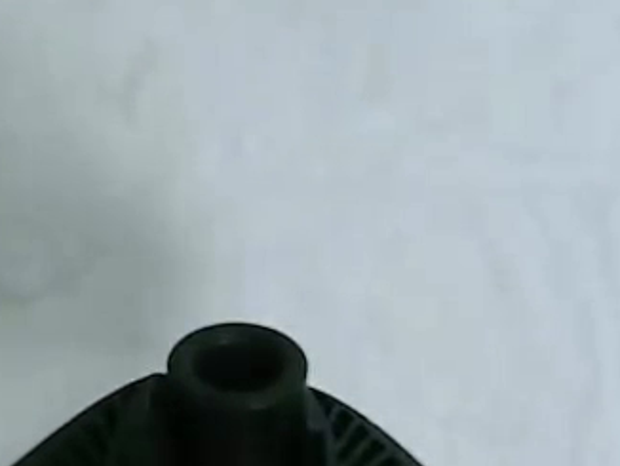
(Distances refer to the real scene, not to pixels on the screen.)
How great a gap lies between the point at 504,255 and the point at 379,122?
0.034m

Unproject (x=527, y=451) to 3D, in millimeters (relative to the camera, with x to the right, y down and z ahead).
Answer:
(42, 42, 165)

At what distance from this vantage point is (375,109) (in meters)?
0.160

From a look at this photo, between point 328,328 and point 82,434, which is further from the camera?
point 328,328

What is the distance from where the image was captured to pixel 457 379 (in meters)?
0.163

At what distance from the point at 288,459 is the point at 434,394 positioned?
4.9 centimetres

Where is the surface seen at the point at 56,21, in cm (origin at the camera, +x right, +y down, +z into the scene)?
(-4.6, -3.8, 15.6)

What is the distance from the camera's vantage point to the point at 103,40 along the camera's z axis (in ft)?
0.514

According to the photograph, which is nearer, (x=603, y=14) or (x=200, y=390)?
(x=200, y=390)

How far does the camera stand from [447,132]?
161mm

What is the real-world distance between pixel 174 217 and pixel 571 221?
7.4cm

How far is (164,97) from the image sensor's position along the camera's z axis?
158 millimetres

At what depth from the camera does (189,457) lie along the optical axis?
12.0cm

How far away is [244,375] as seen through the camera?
0.128m

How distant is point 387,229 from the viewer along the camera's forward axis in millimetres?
161

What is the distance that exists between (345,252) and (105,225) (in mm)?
45

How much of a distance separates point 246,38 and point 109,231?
4.3cm

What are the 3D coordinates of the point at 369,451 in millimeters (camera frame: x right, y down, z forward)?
(8, 29, 114)

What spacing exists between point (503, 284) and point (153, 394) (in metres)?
0.073

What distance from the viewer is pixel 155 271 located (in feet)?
0.523
